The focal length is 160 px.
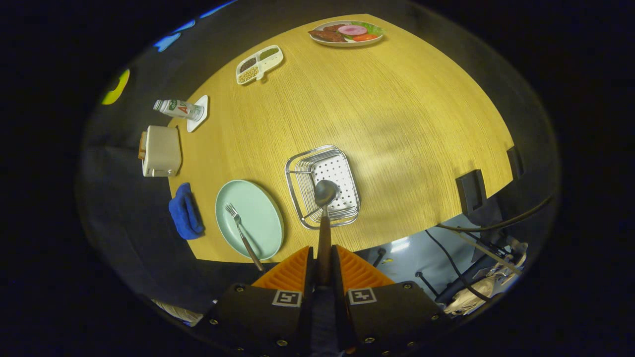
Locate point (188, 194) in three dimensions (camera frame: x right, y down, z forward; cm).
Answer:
(-42.8, 3.4, 39.6)

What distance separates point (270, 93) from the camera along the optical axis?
314mm

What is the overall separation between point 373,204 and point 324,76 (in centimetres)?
31.7

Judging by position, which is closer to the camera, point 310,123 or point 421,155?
point 421,155

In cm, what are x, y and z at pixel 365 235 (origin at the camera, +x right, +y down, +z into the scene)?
(8.2, 10.5, 27.4)

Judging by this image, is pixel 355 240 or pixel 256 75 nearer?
pixel 355 240

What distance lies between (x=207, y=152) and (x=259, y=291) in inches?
18.41

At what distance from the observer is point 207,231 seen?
1.332 ft

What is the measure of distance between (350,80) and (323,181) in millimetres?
244

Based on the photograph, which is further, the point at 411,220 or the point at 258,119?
the point at 258,119

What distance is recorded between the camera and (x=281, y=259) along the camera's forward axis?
0.325 metres

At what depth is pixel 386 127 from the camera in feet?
0.834

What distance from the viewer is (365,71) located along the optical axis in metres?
0.249

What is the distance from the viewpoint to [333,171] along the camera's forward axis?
0.923 ft

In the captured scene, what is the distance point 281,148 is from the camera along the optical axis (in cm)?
31.2

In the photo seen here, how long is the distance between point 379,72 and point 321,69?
0.419ft

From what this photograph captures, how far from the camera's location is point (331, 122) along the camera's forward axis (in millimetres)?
280

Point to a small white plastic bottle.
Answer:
(177, 108)
